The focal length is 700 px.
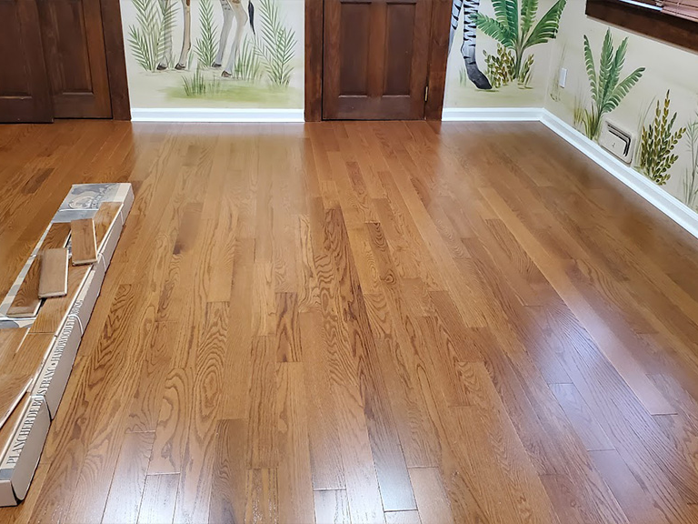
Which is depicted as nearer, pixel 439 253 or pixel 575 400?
pixel 575 400

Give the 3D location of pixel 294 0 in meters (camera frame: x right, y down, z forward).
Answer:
(-0.35, -1.64, 4.38)

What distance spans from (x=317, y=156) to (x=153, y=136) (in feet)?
3.50

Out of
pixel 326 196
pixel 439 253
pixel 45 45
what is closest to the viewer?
pixel 439 253

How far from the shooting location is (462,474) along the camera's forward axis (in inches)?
69.5

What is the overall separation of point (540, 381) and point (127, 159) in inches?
105

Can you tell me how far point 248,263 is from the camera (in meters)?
2.76

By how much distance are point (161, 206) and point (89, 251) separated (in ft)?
2.39

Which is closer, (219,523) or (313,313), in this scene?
(219,523)

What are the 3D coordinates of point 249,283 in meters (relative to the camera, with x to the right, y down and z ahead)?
(-0.38, 0.08, 2.62)

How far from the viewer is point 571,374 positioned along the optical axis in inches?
85.1

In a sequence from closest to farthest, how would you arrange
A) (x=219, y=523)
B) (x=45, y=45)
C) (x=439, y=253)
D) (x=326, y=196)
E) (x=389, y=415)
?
(x=219, y=523)
(x=389, y=415)
(x=439, y=253)
(x=326, y=196)
(x=45, y=45)

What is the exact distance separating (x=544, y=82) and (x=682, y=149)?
1.66m

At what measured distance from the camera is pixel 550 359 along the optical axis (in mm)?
2232

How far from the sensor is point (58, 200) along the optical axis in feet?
10.7

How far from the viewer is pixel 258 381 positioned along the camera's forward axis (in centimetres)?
208

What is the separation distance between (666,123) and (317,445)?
97.3 inches

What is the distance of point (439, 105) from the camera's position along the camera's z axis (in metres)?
4.73

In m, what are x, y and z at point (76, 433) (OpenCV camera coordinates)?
(-0.73, 0.46, 1.86)

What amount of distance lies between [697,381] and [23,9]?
4.11 meters

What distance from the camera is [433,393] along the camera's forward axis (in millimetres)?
2053

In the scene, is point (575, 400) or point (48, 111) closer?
point (575, 400)

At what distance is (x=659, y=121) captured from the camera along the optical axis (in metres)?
3.40
